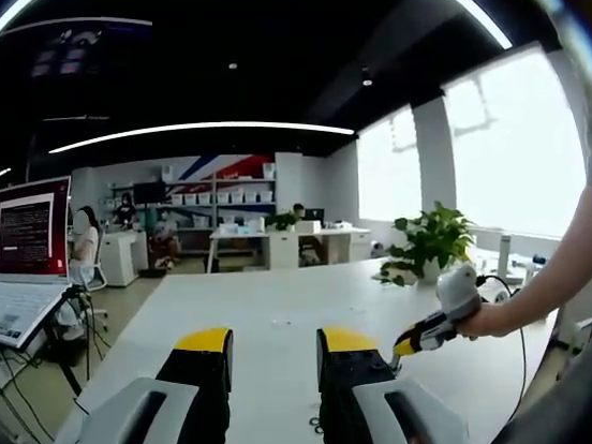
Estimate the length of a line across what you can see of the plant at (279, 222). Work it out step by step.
Physical span ≈ 57.4 cm
Edges: (266, 225), (297, 219)
Apparent span = sqrt((297 - 266)^2 + (225 - 219)^2) = 32 px
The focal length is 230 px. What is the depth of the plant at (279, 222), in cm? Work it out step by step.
Depth = focal length * physical span / apparent span = 230 * 57.4 / 32 = 412.6 cm
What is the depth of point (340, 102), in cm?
372.3
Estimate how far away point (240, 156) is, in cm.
548.9
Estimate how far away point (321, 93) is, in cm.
346.8
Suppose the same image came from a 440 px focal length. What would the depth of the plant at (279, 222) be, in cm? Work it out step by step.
Depth = focal length * physical span / apparent span = 440 * 57.4 / 32 = 789.2 cm
